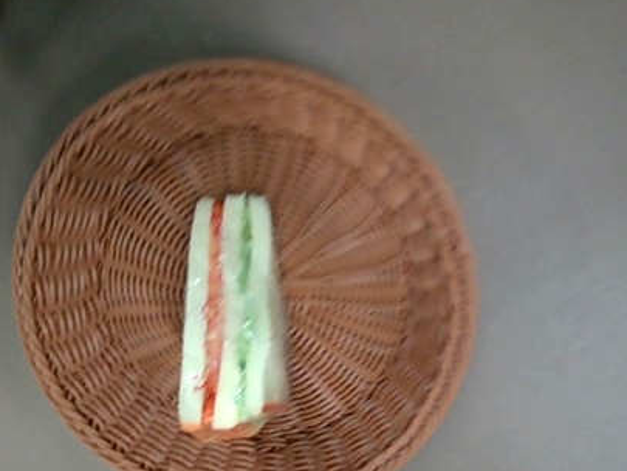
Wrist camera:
Tell me the distance from the viewpoint to pixel (x=325, y=93).
roughly 0.361 metres
Tell me the distance from the viewpoint to the sandwich @ (x=232, y=313).
roughly 0.358 metres
Tell me the distance from the viewpoint to the basket @ (x=376, y=195).
roughly 0.401 metres
Tell me the distance from the viewpoint to pixel (x=567, y=462).
roughly 0.425 metres
Tell me the distance from the viewpoint to pixel (x=333, y=448).
roughly 0.418 metres
Tell me the distance from the viewpoint to pixel (x=582, y=56).
roughly 0.386 metres
Range to pixel (x=452, y=185)?
roughly 0.408 metres
